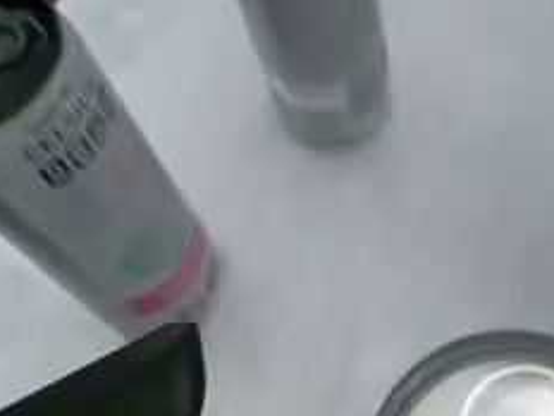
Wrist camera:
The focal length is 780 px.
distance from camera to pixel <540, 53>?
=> 375 mm
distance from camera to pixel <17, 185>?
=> 228 mm
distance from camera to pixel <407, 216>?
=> 347 mm
